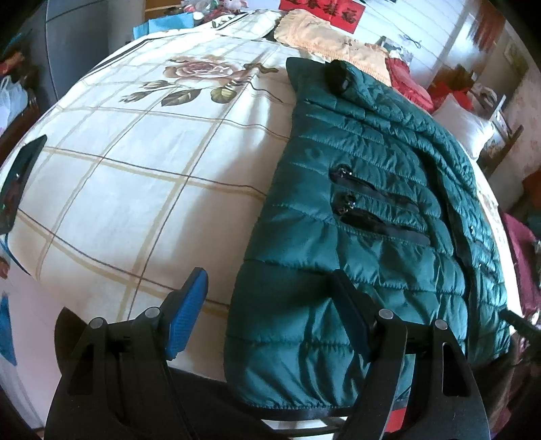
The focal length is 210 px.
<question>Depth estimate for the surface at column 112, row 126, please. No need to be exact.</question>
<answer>About 191 millimetres</answer>
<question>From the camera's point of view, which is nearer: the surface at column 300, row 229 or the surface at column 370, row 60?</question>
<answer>The surface at column 300, row 229</answer>
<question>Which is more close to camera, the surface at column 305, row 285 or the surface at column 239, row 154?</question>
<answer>The surface at column 305, row 285</answer>
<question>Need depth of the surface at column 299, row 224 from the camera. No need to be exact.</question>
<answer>About 133 millimetres</answer>
